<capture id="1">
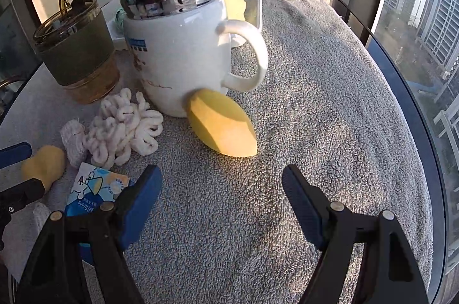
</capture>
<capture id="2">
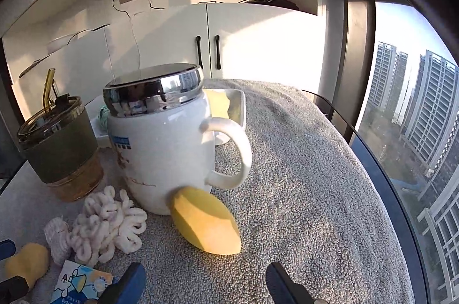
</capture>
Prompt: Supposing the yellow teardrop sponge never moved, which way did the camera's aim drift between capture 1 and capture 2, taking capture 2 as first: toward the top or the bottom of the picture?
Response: the bottom

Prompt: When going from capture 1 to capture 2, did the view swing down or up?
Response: up

